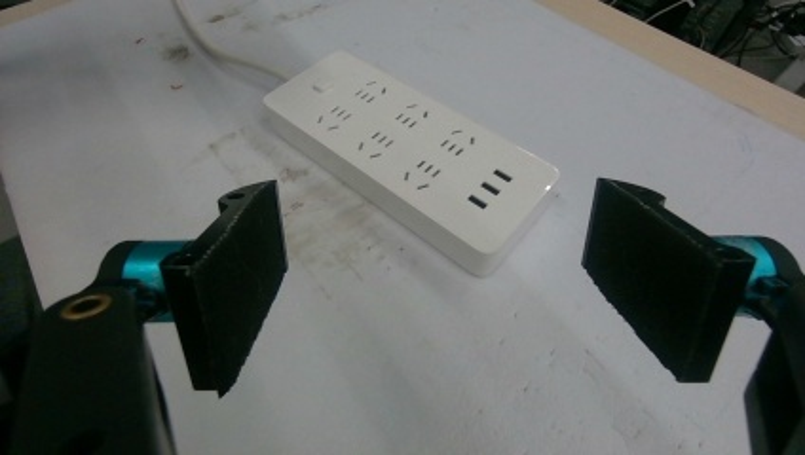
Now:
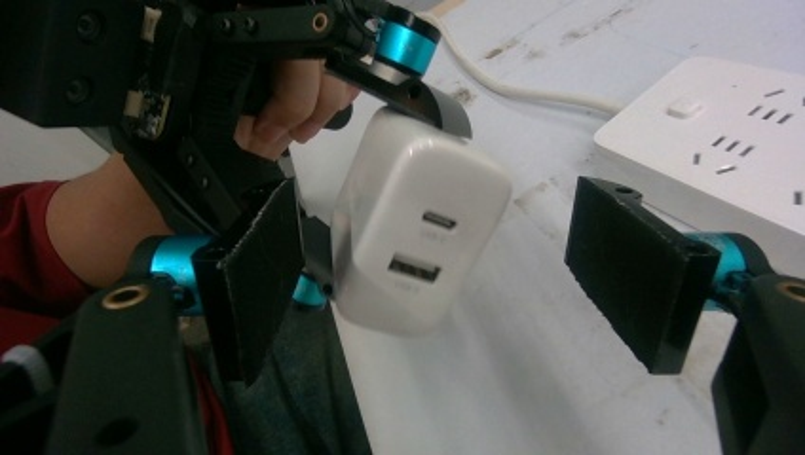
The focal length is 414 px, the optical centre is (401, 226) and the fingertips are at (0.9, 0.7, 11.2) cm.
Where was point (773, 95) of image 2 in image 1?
[370, 84]
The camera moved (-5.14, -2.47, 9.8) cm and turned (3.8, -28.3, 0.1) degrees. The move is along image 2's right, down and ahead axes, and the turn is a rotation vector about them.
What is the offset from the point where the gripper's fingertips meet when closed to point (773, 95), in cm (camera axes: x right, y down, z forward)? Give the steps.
Same point in image 1: (370, 84)
Lens distortion: small
Without the rotation = (370, 84) rotated by (-3.8, 28.3, -0.1) degrees = (584, 103)
Disparity in x = 584 − 773 = -189 px
Pixels from centre = 584 − 401 = 183 px
Depth = (focal length × move right − pixels from centre × move ahead) ÷ disparity = (414 × (-5.14) − 183 × 9.8) ÷ (-189) = (-2127.96 − 1793.4) ÷ (-189) = -3921.36 ÷ (-189) = 20.7 cm
Right of the camera ≈ 18.8 cm
Down from the camera ≈ -6.6 cm
From the fingertips = (right, down, depth) − fingertips = (18.8, -6.6, 20.7) − (0.9, 0.7, 11.2) = (17.9, -7.3, 9.5) cm
Is that point where the fingertips would close? no
